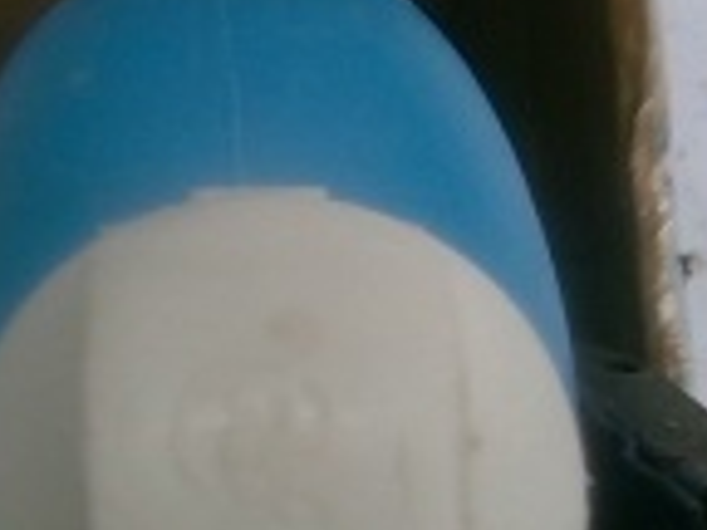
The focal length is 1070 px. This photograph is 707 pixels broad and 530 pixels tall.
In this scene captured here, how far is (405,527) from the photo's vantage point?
6.5cm

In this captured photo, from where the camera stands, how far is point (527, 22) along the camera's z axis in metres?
0.166

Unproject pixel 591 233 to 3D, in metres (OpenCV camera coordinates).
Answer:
(0.030, -0.004, 0.150)

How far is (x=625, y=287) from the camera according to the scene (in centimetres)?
14.0

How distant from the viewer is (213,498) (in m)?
0.063

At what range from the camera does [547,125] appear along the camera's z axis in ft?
0.533

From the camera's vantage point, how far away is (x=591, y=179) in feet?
0.495

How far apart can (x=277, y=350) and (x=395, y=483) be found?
11 millimetres

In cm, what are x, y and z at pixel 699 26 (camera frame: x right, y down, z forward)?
(9.1, -6.3, 32.4)

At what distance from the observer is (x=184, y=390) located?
0.064m

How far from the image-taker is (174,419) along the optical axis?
0.209 ft

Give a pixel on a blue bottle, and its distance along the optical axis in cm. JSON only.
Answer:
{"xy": [257, 228], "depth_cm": 7.4}

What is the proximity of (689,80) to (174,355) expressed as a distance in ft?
0.916
